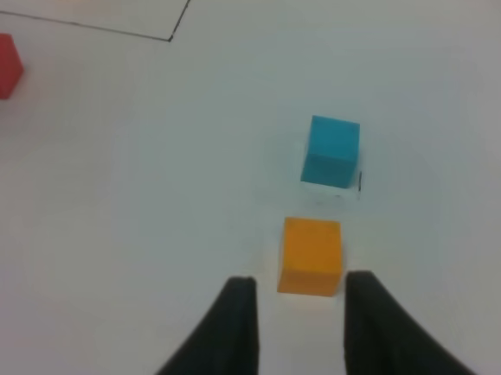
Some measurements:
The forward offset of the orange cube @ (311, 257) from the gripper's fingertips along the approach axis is 20.0 centimetres.
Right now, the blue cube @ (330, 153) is 29.6 centimetres from the gripper tips.
